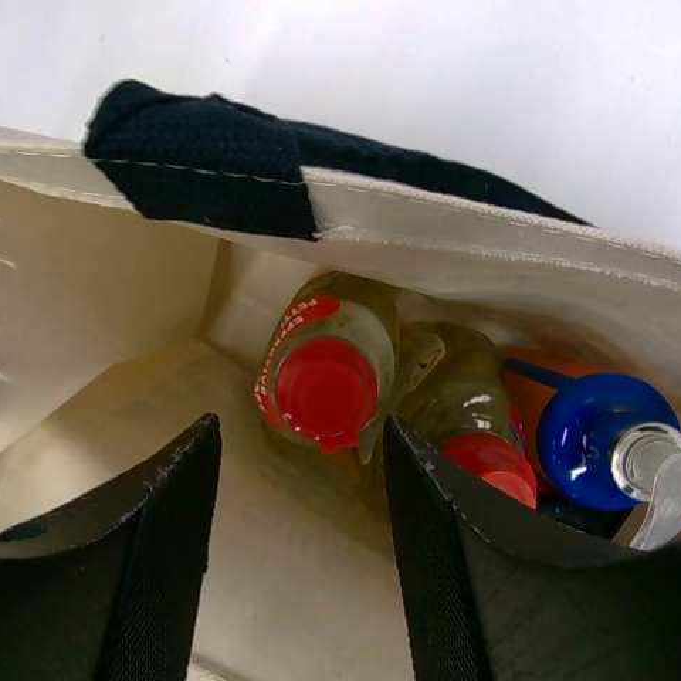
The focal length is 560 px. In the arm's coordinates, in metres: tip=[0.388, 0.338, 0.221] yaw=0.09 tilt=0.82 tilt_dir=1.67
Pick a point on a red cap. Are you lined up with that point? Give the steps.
Red cap: pixel (321, 383)
Spot straight below the gripper: (299, 420)
Offset right in the picture ≈ 0.006 m
Offset up in the picture ≈ 0.010 m
Picture right, in the arm's axes = (cos(yaw), sin(yaw)) = (cos(0.09), sin(0.09)) = (0.996, 0.090)
Picture up, in the arm's axes = (-sin(yaw), cos(yaw)) = (-0.090, 0.996)
Move = offset right · picture right + offset up · picture up = 0.006 · (0.996, 0.090) + 0.010 · (-0.090, 0.996) = (0.005, 0.011) m
New position = tip + move = (0.388, 0.338) + (0.005, 0.011) = (0.393, 0.349) m
Distance to move = √(0.005² + 0.011²) = 0.012 m
Lined up (within 0.02 m)? 0.012 < 0.02, so yes
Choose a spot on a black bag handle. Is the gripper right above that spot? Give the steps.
Black bag handle: pixel (214, 156)
Spot straight below the gripper: (299, 420)
Offset right in the picture ≈ -0.013 m
Offset up in the picture ≈ 0.054 m
Picture right, in the arm's axes = (cos(yaw), sin(yaw)) = (cos(0.09), sin(0.09)) = (0.996, 0.090)
Picture up, in the arm's axes = (-sin(yaw), cos(yaw)) = (-0.090, 0.996)
Move = offset right · picture right + offset up · picture up = -0.013 · (0.996, 0.090) + 0.054 · (-0.090, 0.996) = (-0.018, 0.053) m
New position = tip + move = (0.388, 0.338) + (-0.018, 0.053) = (0.370, 0.391) m
Distance to move = √((-0.018)² + 0.053²) = 0.056 m
Lined up (within 0.02 m)? 0.056 ≥ 0.02, so no
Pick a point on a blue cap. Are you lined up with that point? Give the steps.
Blue cap: pixel (598, 433)
Spot straight below the gripper: (299, 420)
Offset right in the picture ≈ 0.112 m
Offset up in the picture ≈ -0.016 m
Picture right, in the arm's axes = (cos(yaw), sin(yaw)) = (cos(0.09), sin(0.09)) = (0.996, 0.090)
Picture up, in the arm's axes = (-sin(yaw), cos(yaw)) = (-0.090, 0.996)
Move = offset right · picture right + offset up · picture up = 0.112 · (0.996, 0.090) + (-0.016) · (-0.090, 0.996) = (0.113, -0.006) m
New position = tip + move = (0.388, 0.338) + (0.113, -0.006) = (0.501, 0.332) m
Distance to move = √(0.113² + (-0.006)²) = 0.113 m
Lined up (within 0.02 m)? 0.113 ≥ 0.02, so no
